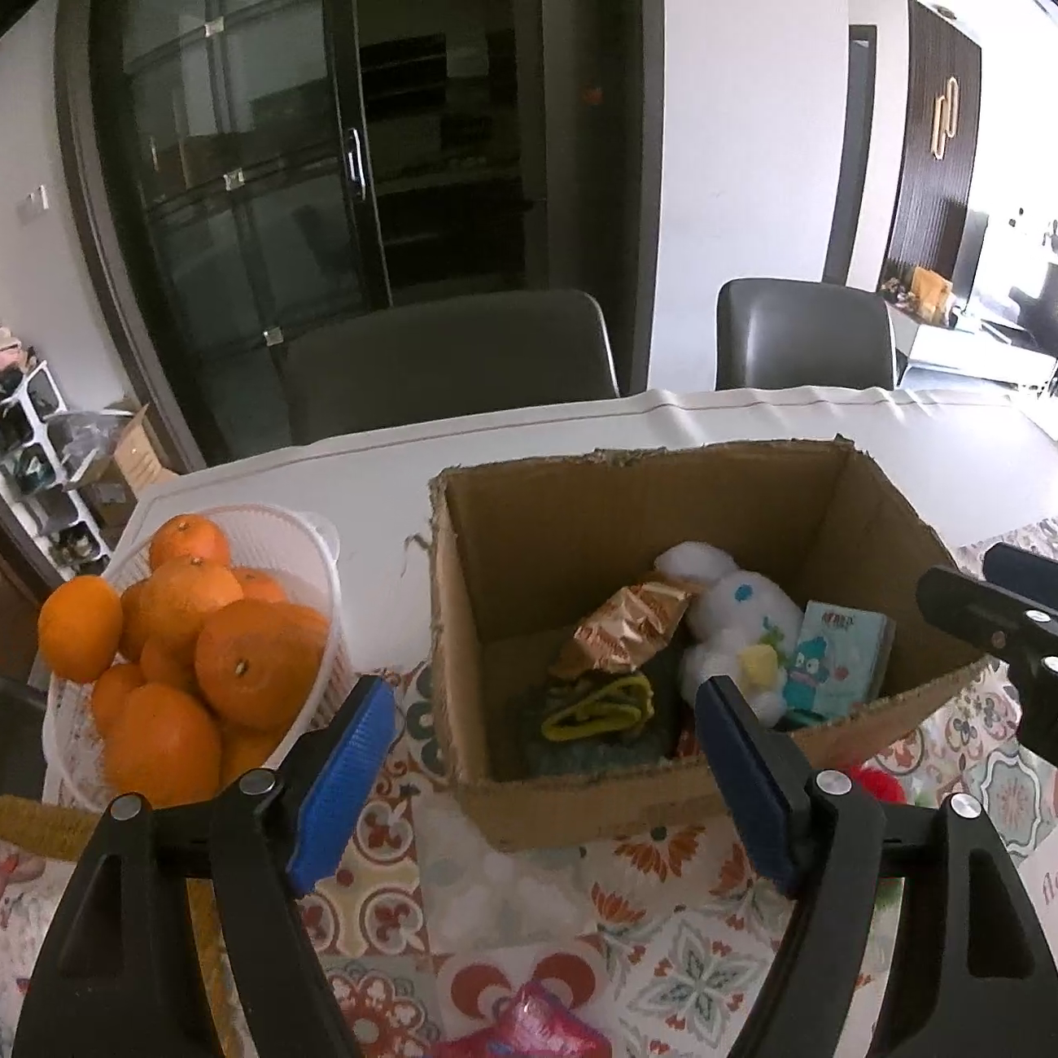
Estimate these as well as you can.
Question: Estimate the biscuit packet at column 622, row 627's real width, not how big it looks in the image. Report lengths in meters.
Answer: 0.037

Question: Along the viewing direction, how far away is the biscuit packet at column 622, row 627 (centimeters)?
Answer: 23.9

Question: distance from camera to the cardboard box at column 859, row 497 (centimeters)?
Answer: 24.6

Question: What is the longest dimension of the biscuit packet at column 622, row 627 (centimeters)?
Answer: 8.0

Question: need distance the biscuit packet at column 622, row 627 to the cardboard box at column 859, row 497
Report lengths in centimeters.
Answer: 15.9

